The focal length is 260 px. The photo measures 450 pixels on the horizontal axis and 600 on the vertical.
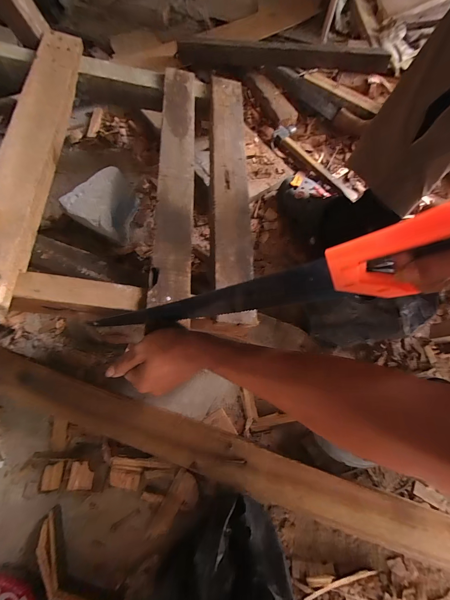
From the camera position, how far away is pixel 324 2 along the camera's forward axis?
0.849m

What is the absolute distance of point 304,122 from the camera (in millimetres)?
688

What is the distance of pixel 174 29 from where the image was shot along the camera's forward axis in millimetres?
835

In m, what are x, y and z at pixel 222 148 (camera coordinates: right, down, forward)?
(-0.004, -0.281, 0.491)

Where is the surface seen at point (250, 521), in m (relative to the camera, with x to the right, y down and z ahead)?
(0.034, 0.295, 0.353)

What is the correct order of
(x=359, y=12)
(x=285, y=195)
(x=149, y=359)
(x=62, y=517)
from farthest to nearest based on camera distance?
(x=359, y=12) > (x=285, y=195) > (x=62, y=517) > (x=149, y=359)

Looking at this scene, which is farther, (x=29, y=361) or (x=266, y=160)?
(x=266, y=160)

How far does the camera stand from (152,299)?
0.353 meters

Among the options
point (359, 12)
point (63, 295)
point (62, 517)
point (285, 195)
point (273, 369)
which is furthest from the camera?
point (359, 12)

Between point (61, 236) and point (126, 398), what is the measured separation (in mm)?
362

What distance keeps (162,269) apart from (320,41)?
36.13 inches

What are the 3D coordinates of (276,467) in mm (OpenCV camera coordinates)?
(75, 244, 387)

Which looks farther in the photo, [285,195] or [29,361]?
[285,195]

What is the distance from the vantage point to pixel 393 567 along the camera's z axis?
1.271 ft

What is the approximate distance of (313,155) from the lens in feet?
2.139

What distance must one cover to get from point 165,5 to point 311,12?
1.514 feet

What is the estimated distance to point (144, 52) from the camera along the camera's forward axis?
70.3cm

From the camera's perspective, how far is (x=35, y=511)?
38.6 cm

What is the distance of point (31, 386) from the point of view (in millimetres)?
399

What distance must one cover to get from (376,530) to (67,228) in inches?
29.28

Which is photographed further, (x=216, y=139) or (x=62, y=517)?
(x=216, y=139)

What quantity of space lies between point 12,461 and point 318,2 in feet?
4.688

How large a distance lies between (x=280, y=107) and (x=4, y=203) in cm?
64.3
